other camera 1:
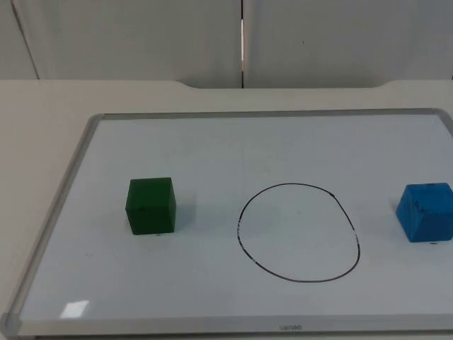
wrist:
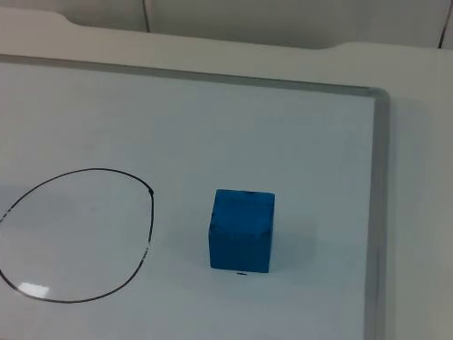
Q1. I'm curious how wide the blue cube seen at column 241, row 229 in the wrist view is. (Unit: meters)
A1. ~0.051 meters

